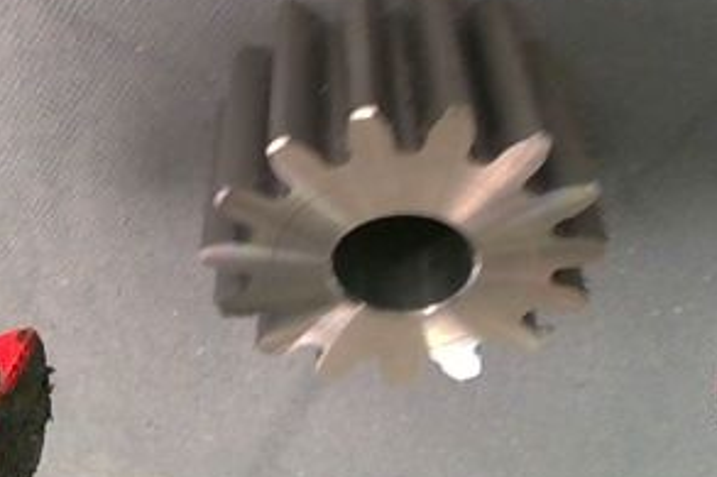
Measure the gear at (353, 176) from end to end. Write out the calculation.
Physical size ≈ 3.6 cm
Edge pixels: (216, 176), (586, 176)
Size in pixels = 586 - 216 = 370 px
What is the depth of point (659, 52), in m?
0.111
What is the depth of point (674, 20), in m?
0.108
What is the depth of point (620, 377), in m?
0.150
